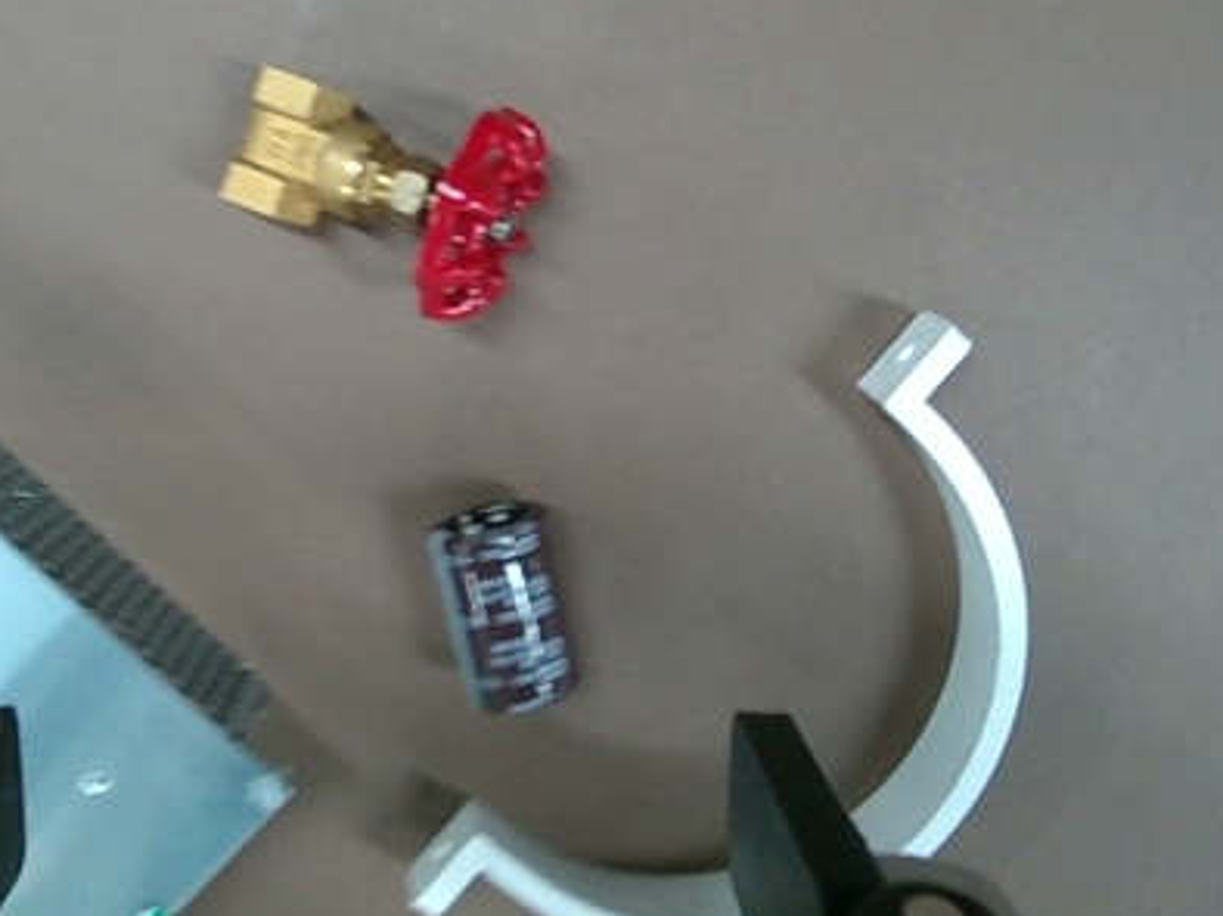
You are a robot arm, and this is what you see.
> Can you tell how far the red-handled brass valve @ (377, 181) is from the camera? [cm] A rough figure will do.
28 centimeters
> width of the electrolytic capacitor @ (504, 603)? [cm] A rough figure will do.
3 centimeters
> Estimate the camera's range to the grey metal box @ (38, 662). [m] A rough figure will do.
0.29 meters
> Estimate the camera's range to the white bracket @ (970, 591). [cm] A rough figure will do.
31 centimeters
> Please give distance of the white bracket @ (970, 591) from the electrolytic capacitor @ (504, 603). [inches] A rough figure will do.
5 inches
